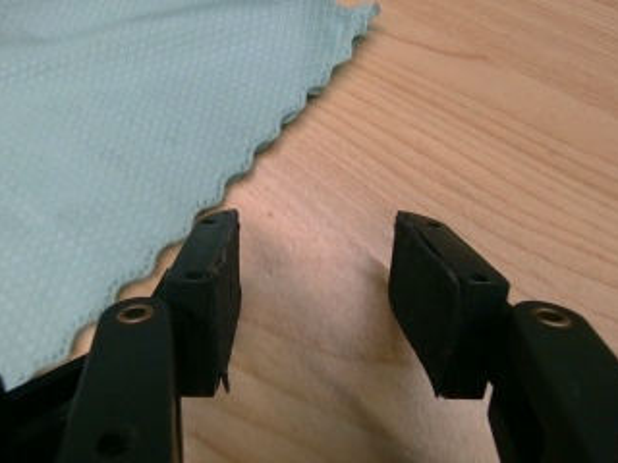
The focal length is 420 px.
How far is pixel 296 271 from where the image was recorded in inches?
4.46

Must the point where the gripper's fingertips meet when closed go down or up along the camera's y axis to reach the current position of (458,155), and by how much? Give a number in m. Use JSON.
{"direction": "up", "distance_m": 0.030}

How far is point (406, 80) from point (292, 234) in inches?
2.80

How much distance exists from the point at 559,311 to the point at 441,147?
0.075 meters

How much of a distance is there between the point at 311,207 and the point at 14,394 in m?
0.084

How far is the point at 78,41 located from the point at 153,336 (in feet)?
0.443

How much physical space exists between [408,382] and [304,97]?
91 millimetres

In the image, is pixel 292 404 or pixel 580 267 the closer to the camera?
pixel 292 404

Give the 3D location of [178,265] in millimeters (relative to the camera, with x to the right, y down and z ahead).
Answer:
(-23, 6, 73)

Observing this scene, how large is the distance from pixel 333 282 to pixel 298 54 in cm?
8.5

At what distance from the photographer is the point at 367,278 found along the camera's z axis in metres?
0.114

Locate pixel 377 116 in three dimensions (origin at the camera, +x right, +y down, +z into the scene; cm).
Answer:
(2.2, -3.8, 13.9)

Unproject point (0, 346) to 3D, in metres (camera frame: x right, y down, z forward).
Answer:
(-0.076, 0.029, 0.099)

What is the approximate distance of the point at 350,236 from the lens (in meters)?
0.119

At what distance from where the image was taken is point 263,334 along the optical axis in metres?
0.105

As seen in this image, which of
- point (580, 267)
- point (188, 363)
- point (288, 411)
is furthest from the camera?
point (580, 267)

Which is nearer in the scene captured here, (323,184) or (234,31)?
(323,184)

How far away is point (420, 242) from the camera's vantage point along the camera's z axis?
83 mm

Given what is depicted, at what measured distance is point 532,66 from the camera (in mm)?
152

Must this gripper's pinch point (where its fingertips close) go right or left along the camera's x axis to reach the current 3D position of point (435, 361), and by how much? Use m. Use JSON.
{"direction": "right", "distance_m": 0.021}

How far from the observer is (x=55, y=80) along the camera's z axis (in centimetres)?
13.8

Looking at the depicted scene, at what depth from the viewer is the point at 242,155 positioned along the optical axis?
0.126 meters

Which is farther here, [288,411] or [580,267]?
[580,267]

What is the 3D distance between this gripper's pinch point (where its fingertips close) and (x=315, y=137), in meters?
0.042

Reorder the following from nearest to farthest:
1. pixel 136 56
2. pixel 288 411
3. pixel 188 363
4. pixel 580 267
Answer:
pixel 188 363, pixel 288 411, pixel 580 267, pixel 136 56

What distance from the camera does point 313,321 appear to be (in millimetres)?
108

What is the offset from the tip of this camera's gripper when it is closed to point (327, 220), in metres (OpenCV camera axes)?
(0.004, -0.009, 0.008)
